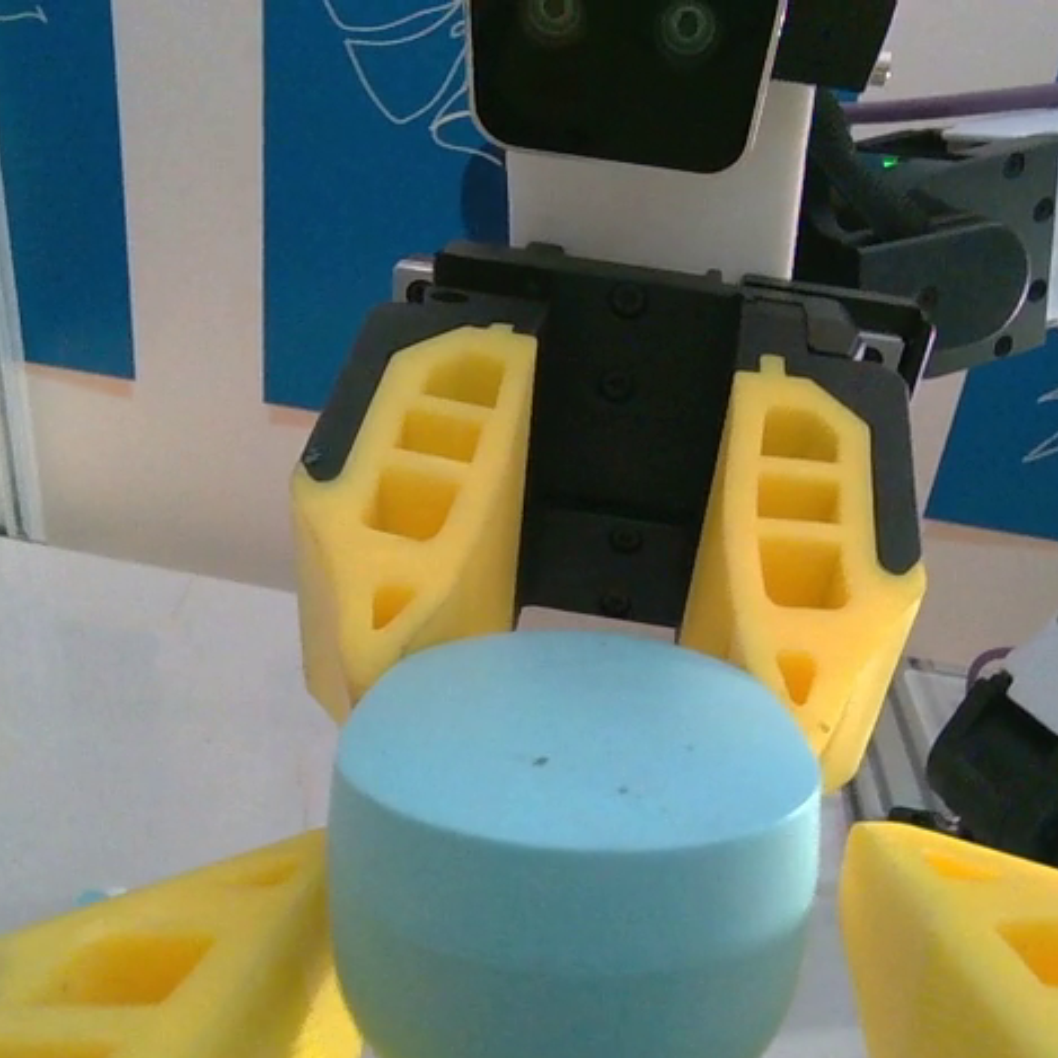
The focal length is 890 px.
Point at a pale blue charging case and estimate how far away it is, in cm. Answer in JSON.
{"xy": [578, 813], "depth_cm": 6.5}
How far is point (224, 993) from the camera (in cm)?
6.3
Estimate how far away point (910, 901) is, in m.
0.075
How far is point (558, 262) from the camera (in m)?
0.148
